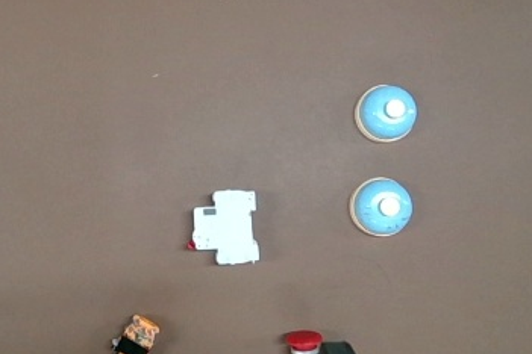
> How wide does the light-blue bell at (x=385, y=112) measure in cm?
6.3 cm
